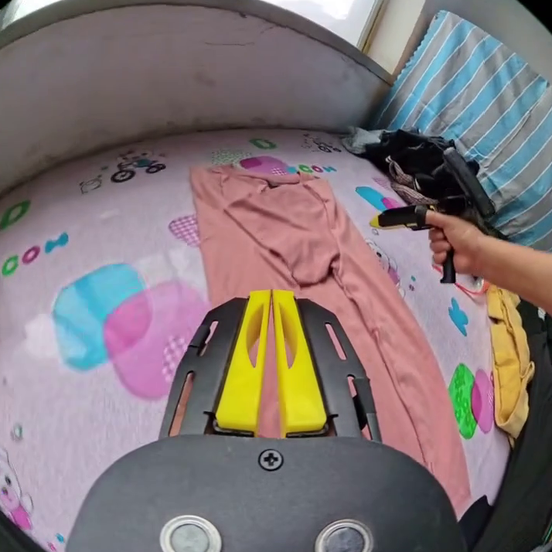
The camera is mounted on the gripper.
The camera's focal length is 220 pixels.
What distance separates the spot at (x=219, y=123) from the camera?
21.8 inches
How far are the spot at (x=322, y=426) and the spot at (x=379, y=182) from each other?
30.1 inches
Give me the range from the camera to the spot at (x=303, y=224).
13.6 inches
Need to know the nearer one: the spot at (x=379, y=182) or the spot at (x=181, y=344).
the spot at (x=181, y=344)
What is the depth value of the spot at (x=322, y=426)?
2.3 inches
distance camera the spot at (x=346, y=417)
2.3 inches
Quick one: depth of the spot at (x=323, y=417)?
2.3 inches
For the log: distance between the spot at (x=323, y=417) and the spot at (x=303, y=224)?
12.4 inches
